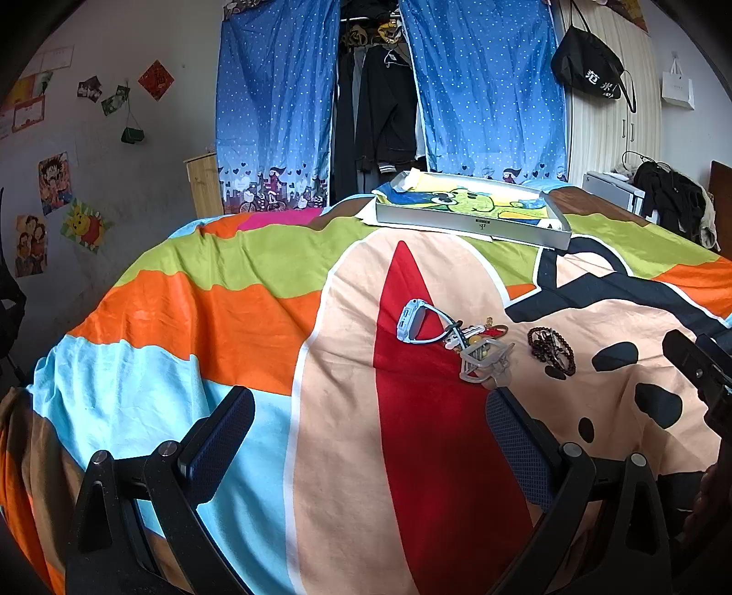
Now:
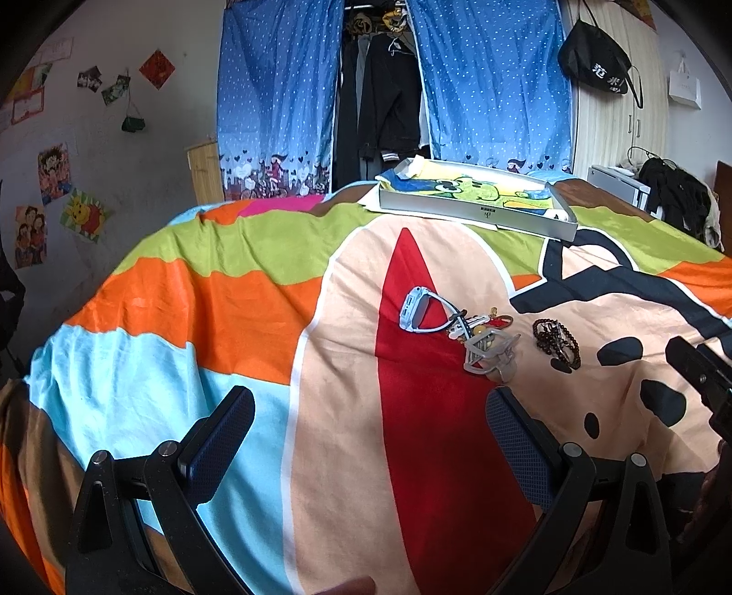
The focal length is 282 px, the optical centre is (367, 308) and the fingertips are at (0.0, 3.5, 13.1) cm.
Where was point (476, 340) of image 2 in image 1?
[472, 349]
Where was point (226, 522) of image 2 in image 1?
[231, 527]
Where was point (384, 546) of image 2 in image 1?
[383, 548]
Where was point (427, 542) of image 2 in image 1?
[427, 544]
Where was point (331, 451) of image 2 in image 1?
[332, 459]
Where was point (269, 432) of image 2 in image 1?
[271, 441]
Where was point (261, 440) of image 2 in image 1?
[264, 449]
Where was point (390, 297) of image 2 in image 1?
[387, 310]
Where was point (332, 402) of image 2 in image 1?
[332, 412]
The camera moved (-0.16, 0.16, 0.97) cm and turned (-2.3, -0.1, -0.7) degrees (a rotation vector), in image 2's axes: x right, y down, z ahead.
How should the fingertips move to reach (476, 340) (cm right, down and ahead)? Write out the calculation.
In image 1: (472, 349)
Lens distortion: small
Without the rotation = (472, 349) rotated by (2.3, 0.1, 0.7) degrees = (472, 339)
Parallax in x = 472 - 476 = -4 px, too small to triangulate
Depth by eye ~ 28.4 cm
Right of the camera ~ 11.6 cm
Down from the camera ~ 3.3 cm
Offset = (right, down, depth) - fingertips = (11.6, 3.3, 28.4) - (0.0, 3.5, 13.1) = (11.6, -0.2, 15.3) cm
Between the fingers? no
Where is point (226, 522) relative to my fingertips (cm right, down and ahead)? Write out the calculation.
In image 1: (231, 527)
Lens distortion: too large to triangulate
Depth by eye ~ 13.8 cm
Right of the camera ~ -10.1 cm
Down from the camera ~ 15.2 cm
Offset = (right, down, depth) - fingertips = (-10.1, 15.2, 13.8) - (0.0, 3.5, 13.1) = (-10.1, 11.7, 0.7) cm
Between the fingers? no
